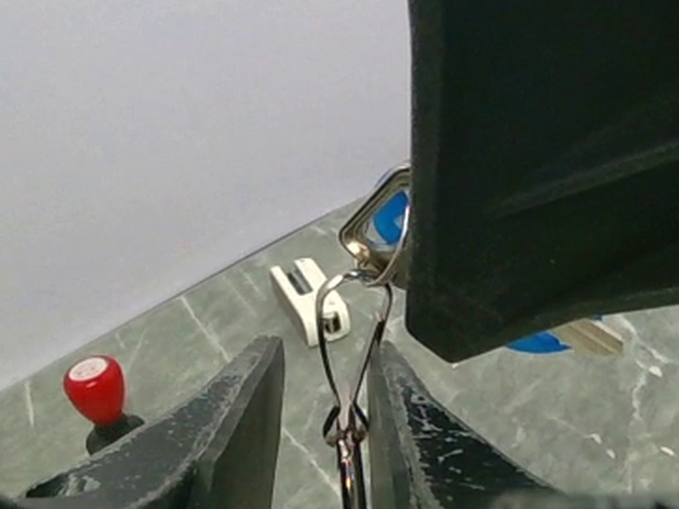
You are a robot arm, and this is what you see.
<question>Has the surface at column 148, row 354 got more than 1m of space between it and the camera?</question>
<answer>no</answer>
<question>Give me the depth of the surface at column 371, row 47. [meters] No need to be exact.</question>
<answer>about 0.79m</answer>
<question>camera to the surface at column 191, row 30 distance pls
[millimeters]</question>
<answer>about 646mm</answer>
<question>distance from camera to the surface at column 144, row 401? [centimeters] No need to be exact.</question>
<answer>about 54cm</answer>
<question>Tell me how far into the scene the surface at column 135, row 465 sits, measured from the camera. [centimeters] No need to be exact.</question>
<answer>about 8cm</answer>
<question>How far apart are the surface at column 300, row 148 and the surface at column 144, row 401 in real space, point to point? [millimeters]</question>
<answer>about 329mm</answer>
